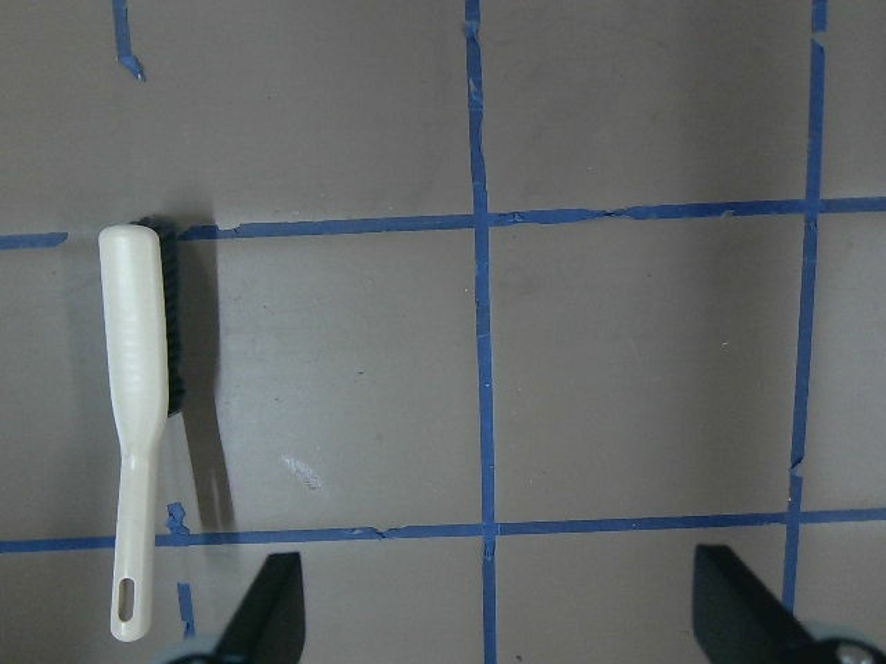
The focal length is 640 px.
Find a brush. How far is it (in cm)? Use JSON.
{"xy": [136, 252], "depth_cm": 41.9}
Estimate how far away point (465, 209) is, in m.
0.462
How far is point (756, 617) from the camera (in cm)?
11.5
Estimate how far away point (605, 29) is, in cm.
44.0
